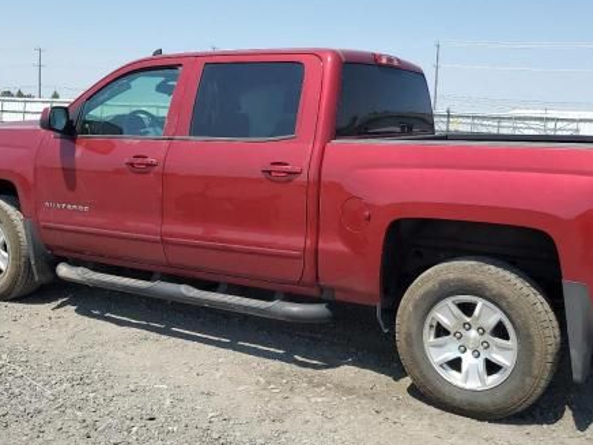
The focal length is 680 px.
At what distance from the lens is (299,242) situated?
162 inches

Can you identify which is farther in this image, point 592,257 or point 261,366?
point 261,366

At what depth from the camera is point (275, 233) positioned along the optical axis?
13.8 ft

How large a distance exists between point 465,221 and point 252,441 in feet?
5.25

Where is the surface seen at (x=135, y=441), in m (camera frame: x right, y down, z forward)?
(-0.79, 1.08, 3.43)

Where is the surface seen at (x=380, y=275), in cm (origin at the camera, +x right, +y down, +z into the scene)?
(49, 31, 394)

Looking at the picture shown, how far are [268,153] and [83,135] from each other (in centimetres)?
169

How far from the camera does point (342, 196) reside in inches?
156

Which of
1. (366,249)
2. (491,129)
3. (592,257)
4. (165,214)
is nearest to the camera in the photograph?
(592,257)

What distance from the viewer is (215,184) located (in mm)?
4407

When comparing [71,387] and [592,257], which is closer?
[592,257]

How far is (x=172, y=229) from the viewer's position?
4647 mm

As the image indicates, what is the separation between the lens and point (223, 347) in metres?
4.76

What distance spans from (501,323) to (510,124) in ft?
94.6

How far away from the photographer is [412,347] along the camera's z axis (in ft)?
12.5

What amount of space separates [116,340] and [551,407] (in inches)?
115

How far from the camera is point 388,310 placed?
4435mm

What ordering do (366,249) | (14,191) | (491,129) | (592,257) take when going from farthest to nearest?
(491,129)
(14,191)
(366,249)
(592,257)

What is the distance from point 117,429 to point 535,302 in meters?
2.24

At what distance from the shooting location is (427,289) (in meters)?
3.75

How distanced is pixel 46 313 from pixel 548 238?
3852mm

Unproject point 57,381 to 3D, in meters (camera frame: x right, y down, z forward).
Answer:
(-1.41, 0.94, 4.14)

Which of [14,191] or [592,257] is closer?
[592,257]
